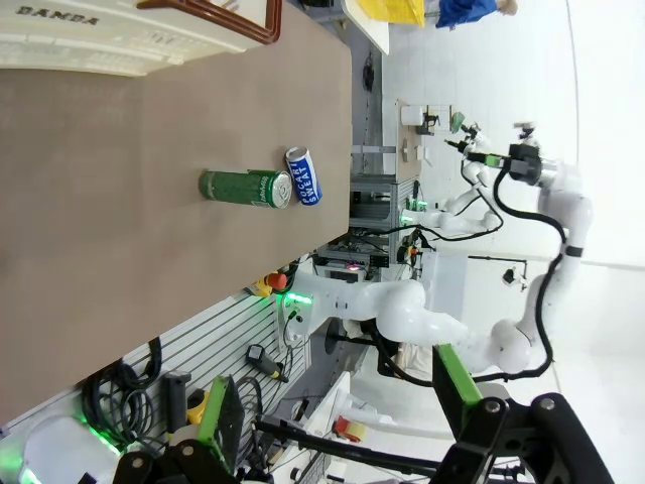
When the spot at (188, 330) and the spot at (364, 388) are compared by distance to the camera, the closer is the spot at (188, 330).
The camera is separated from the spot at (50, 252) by 0.30 m.
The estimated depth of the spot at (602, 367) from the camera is 3.34 m.
